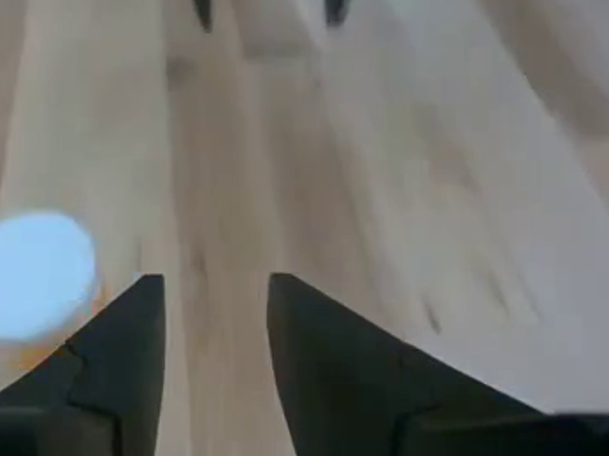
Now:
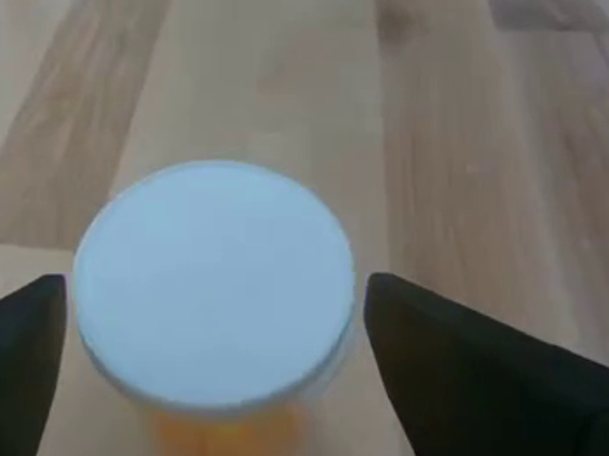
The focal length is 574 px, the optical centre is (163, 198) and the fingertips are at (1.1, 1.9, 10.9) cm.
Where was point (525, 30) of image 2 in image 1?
[262, 60]
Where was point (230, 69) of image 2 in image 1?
[66, 125]
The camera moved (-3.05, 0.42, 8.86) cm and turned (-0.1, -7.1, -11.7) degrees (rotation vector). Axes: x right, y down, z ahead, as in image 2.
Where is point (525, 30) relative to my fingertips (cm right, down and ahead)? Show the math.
Same point in image 1: (262, 60)
Lens distortion: small
With the camera's turn undone = (262, 60) rotated by (0.1, 7.1, 11.7) degrees = (364, 86)
Parallax in x = 364 - 525 = -161 px
Pixels from centre = 364 - 163 = 201 px
Depth = (focal length * move right - pixels from centre * move ahead) / parallax = (574 * (-3.05) - 201 * 8.86) / (-161) = (-1750.7 - 1780.86) / (-161) = -3531.56 / (-161) = 21.9 cm
Right of the camera: about 14.0 cm
Down from the camera: about -6.5 cm
From the fingertips = (right, down, depth) - fingertips = (14.0, -6.5, 21.9) - (1.1, 1.9, 10.9) = (12.9, -8.4, 11.0) cm
Is that point where the fingertips would close? no
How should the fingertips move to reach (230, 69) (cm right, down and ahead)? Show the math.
Same point in image 1: (66, 125)
Lens distortion: small
With the camera's turn undone = (66, 125) rotated by (0.1, 7.1, 11.7) degrees = (154, 114)
Parallax in x = 154 - 230 = -76 px
Pixels from centre = 154 - 163 = -9 px
Depth = (focal length * move right - pixels from centre * move ahead) / parallax = (574 * (-3.05) - (-9) * 8.86) / (-76) = (-1750.7 - (-79.74)) / (-76) = -1670.96 / (-76) = 22.0 cm
Right of the camera = (x - centre x) * depth / focal length = (230 - 163) * 22.0 / 574 = 2.6 cm
Down from the camera = (y - centre y) * depth / focal length = (69 - 198) * 22.0 / 574 = -4.9 cm
From the fingertips = (right, down, depth) - fingertips = (2.6, -4.9, 22.0) - (1.1, 1.9, 10.9) = (1.5, -6.8, 11.1) cm
Is that point where the fingertips would close? no
